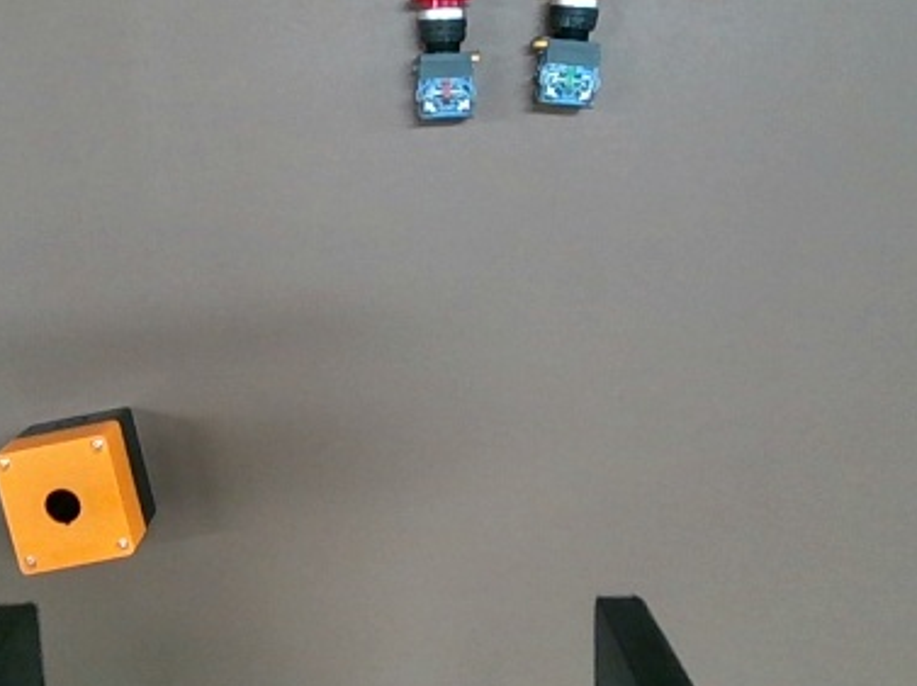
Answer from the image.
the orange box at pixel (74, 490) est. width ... 88 mm
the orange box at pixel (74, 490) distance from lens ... 567 mm
